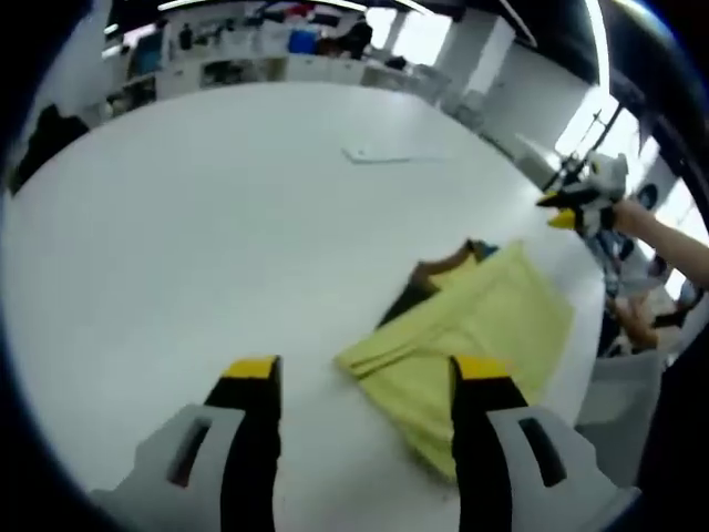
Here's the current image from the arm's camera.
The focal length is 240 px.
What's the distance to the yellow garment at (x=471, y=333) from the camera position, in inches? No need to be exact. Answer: Approximately 9 in.
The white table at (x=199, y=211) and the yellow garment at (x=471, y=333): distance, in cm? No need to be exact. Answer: Approximately 35 cm.
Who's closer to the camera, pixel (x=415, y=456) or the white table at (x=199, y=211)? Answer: Pixel (x=415, y=456).
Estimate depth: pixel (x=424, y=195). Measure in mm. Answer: Approximately 380 mm.
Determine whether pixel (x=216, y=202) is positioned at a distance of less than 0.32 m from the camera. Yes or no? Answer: Yes.
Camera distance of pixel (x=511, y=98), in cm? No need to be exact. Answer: Approximately 303 cm.
